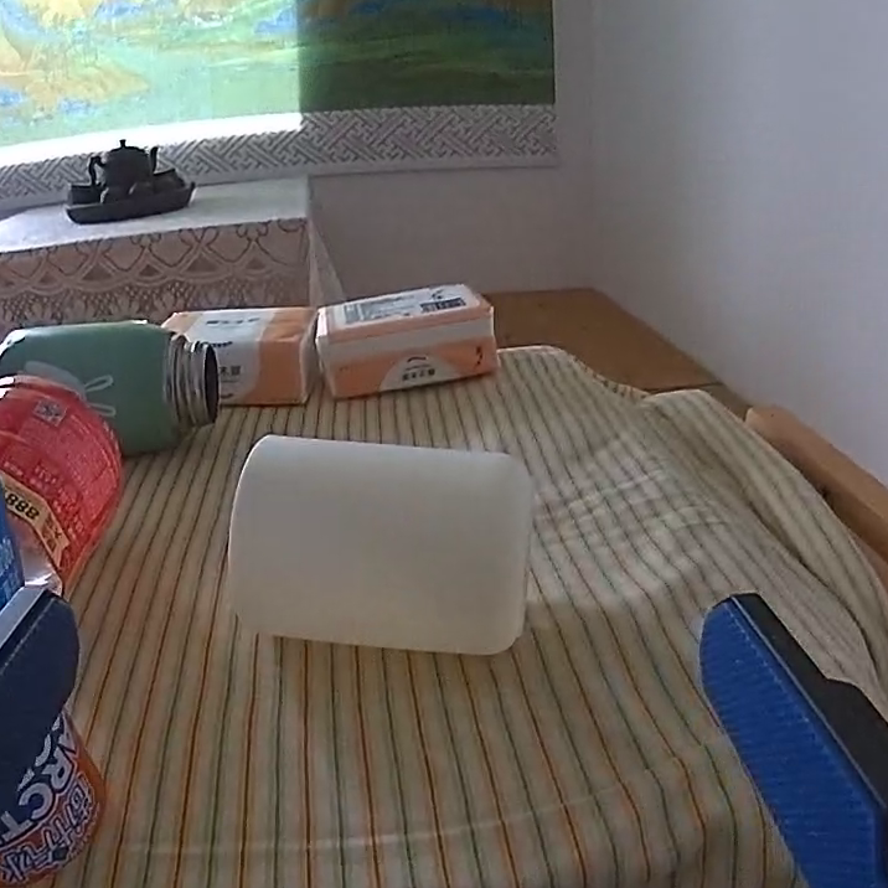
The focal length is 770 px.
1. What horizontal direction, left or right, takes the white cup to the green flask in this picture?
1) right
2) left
2)
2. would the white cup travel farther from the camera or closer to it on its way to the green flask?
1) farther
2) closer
1)
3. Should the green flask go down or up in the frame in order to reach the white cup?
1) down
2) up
1)
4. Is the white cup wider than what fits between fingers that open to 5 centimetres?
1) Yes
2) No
1)
